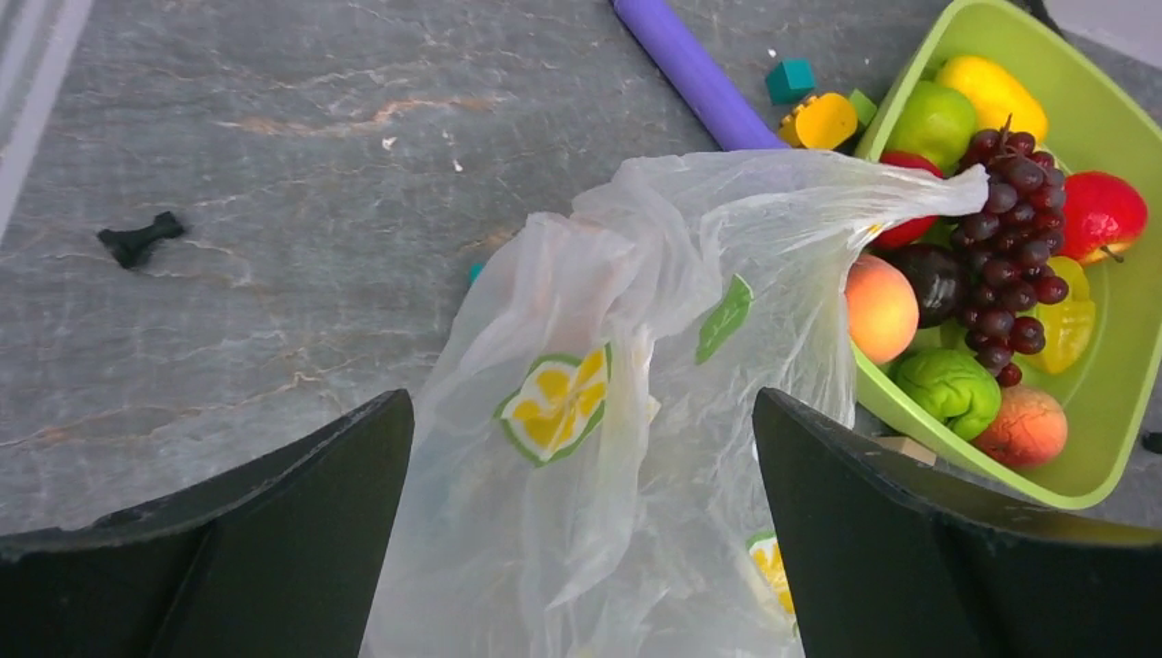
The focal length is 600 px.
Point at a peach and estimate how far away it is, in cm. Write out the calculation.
Pixel: (881, 298)
Opposite edges: (877, 258), (888, 361)
Span in pixels = √((888 − 877)² + (361 − 258)²) = 104 px
True span ≈ 7.1 cm
Depth = focal length × true span / span in pixels = 600 × 7.1 / 104 = 41.0 cm
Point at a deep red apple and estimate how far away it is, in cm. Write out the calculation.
Pixel: (1107, 213)
Opposite edges: (1102, 259), (1108, 174)
Span in pixels = √((1108 − 1102)² + (259 − 174)²) = 85 px
True span ≈ 6.9 cm
Depth = focal length × true span / span in pixels = 600 × 6.9 / 85 = 48.7 cm
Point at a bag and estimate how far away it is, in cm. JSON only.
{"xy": [655, 305], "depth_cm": 25.6}
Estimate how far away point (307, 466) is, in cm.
9.6
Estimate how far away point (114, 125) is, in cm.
34.9
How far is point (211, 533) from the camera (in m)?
0.071
